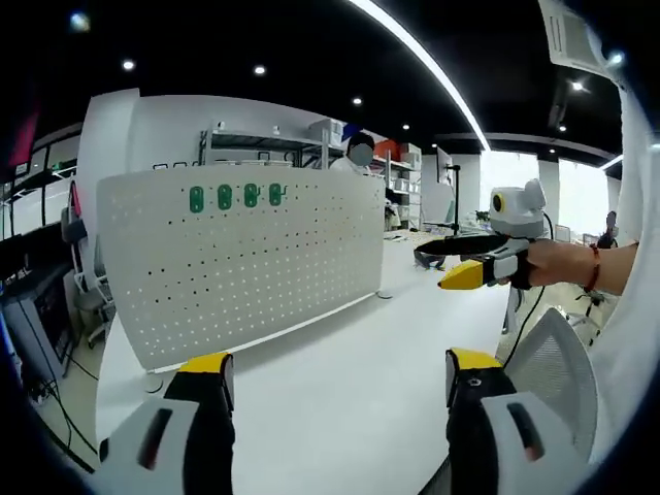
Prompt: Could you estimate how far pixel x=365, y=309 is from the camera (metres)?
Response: About 0.60 metres.

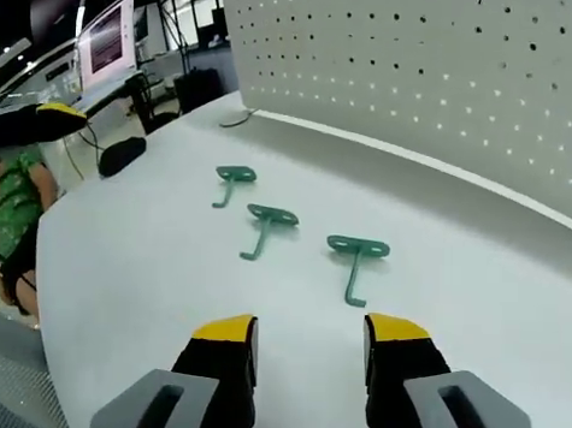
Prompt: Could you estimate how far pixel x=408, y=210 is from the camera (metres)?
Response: About 0.20 metres.

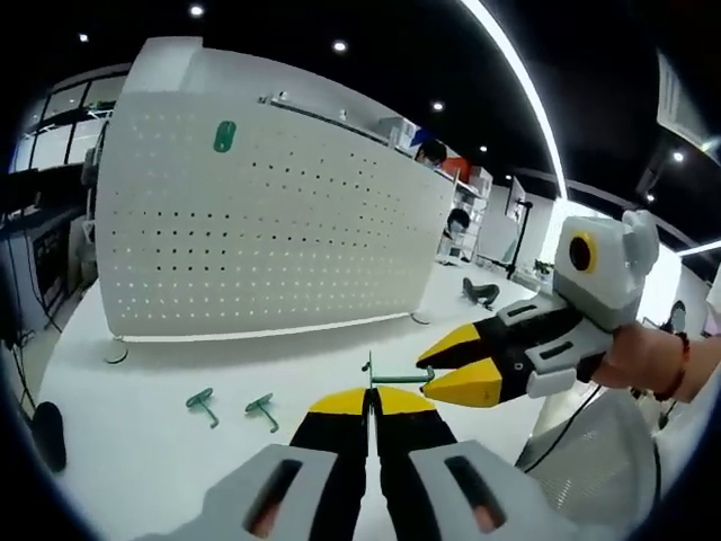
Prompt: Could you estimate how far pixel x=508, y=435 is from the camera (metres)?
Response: About 0.26 metres.

